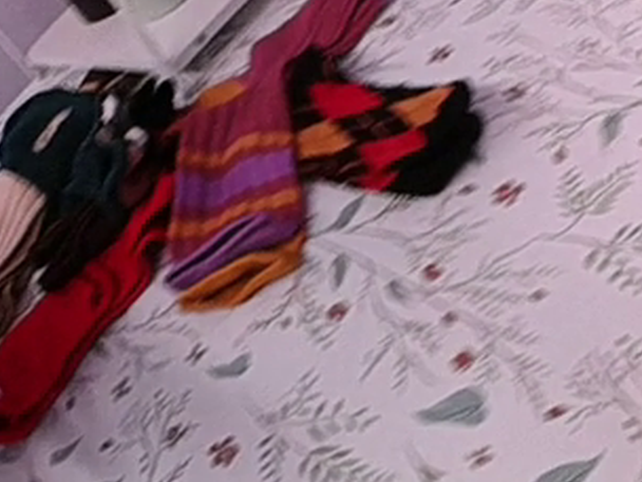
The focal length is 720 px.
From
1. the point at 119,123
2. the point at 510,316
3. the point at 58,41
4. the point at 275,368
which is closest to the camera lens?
the point at 510,316

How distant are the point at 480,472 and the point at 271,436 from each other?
0.357 ft

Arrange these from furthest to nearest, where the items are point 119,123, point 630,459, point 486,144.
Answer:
point 119,123 > point 486,144 > point 630,459

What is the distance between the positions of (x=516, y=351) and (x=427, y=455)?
0.062 meters

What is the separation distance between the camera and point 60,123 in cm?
55.2

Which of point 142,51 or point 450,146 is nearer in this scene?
point 450,146

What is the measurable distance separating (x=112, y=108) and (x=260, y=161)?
0.370 ft

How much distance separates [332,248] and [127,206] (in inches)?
6.23

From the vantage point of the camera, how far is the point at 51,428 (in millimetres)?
418

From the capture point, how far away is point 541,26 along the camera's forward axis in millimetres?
449

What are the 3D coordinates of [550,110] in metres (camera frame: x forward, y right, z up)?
(0.398, 0.131, 0.077)

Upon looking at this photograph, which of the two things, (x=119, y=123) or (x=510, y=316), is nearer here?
(x=510, y=316)

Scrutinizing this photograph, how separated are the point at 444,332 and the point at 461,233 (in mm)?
60

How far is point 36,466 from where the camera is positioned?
40.4 centimetres

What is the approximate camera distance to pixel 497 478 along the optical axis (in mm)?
282

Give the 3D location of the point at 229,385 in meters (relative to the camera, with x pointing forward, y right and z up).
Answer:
(0.377, -0.049, -0.076)

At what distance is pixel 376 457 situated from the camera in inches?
12.32

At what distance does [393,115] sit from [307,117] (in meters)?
0.065

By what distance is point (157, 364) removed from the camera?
0.410m

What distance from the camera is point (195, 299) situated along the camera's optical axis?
0.410 metres

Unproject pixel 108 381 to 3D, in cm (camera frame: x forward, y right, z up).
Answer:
(42.0, -13.0, -8.3)

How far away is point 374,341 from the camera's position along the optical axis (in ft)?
1.158

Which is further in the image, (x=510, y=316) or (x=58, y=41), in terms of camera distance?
(x=58, y=41)
